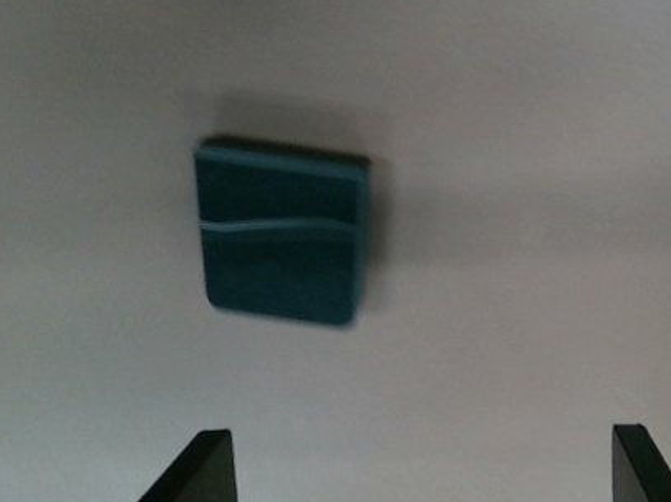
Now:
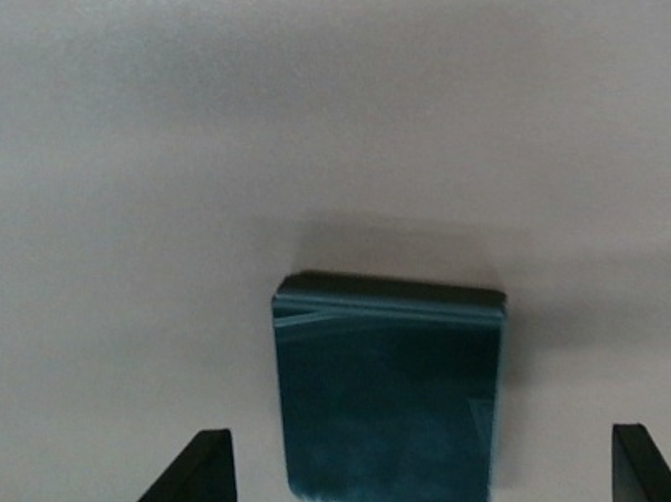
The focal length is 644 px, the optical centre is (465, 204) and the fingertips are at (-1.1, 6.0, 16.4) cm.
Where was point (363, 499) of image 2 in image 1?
[263, 309]
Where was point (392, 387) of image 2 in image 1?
[282, 224]
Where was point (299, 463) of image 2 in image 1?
[215, 281]
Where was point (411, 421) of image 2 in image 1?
[296, 250]
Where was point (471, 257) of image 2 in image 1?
[347, 130]
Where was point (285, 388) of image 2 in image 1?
[205, 223]
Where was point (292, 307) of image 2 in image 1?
[212, 161]
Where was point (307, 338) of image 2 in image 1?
[222, 186]
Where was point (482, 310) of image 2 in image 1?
[347, 169]
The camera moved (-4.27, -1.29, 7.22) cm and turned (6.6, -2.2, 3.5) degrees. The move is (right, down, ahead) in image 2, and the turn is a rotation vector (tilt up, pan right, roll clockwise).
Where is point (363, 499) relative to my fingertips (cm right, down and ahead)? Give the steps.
Match in image 1: (263, 309)
Lens distortion: small
With the camera's turn undone = (263, 309) rotated by (-6.6, 2.2, -3.5) degrees = (294, 397)
Shift in y = 397 - 499 = -102 px
Pixels from centre = 397 - 204 = 193 px
Depth = (focal length * move down - pixels from centre * move ahead) / shift = (644 * (-1.29) - 193 * 7.22) / (-102) = (-830.76 - 1393.46) / (-102) = -2224.22 / (-102) = 21.8 cm
Right of the camera = (x - centre x) * depth / focal length = (363 - 465) * 21.8 / 644 = -3.5 cm
Down from the camera = (y - centre y) * depth / focal length = (499 - 204) * 21.8 / 644 = 10.0 cm
Offset = (right, down, depth) - fingertips = (-3.5, 10.0, 21.8) - (-1.1, 6.0, 16.4) = (-2.4, 4.0, 5.4) cm
Between the fingers? no
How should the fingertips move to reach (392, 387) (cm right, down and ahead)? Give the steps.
Match in image 1: (282, 224)
Lens distortion: small
With the camera's turn undone = (282, 224) rotated by (-6.6, 2.2, -3.5) degrees = (310, 309)
Shift in x = 310 - 392 = -82 px
Pixels from centre = 310 - 465 = -155 px
Depth = (focal length * move right - pixels from centre * move ahead) / shift = (644 * (-4.27) - (-155) * 7.22) / (-82) = (-2749.88 - (-1119.1)) / (-82) = -1630.78 / (-82) = 19.9 cm
Right of the camera = (x - centre x) * depth / focal length = (392 - 465) * 19.9 / 644 = -2.3 cm
Down from the camera = (y - centre y) * depth / focal length = (387 - 204) * 19.9 / 644 = 5.7 cm
Offset = (right, down, depth) - fingertips = (-2.3, 5.7, 19.9) - (-1.1, 6.0, 16.4) = (-1.2, -0.3, 3.5) cm
Between the fingers? no
